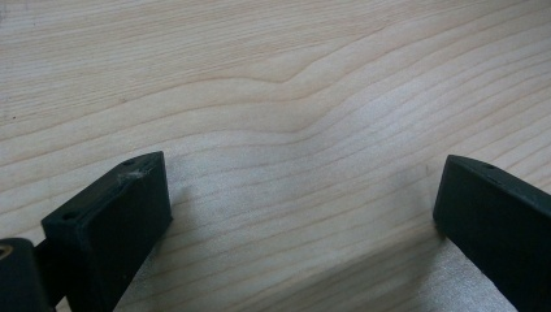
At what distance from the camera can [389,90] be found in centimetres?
13.7

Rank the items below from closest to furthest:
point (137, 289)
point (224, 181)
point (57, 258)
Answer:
point (57, 258), point (137, 289), point (224, 181)

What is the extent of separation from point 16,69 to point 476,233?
194 mm

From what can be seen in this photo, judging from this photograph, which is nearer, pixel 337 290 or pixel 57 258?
pixel 57 258

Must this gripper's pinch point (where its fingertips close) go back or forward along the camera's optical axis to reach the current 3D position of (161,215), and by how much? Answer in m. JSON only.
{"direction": "back", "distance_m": 0.030}

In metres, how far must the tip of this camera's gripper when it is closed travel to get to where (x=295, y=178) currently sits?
0.007

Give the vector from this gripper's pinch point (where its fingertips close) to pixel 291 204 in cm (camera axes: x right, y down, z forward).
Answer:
(-0.3, 1.2, 0.3)

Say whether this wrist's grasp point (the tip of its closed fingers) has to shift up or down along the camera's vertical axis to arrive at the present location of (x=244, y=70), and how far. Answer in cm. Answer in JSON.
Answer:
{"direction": "up", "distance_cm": 4.9}

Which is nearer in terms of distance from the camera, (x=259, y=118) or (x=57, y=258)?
(x=57, y=258)

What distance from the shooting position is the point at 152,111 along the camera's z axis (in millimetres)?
125

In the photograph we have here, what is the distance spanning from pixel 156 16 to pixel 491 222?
0.17 metres

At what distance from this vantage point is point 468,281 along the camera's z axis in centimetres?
10.7

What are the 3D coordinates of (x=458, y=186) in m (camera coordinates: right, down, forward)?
(0.048, 0.008, 0.074)

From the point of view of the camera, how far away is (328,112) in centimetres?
13.2

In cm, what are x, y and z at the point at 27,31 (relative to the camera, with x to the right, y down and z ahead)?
(-12.6, -6.4, 14.3)

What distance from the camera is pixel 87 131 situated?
0.12m

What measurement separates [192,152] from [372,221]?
8.1 cm

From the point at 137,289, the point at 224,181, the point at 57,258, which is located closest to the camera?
the point at 57,258

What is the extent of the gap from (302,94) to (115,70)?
0.295 ft

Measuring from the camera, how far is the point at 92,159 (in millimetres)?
119

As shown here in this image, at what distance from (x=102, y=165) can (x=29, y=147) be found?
0.03 meters

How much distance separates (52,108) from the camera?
0.410ft

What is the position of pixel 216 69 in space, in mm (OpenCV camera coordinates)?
(-29, -43, 139)

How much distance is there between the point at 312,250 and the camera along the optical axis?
0.359ft

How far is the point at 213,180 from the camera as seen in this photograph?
12.0cm

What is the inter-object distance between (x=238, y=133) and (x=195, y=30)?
0.215 ft

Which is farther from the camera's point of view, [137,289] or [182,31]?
[182,31]
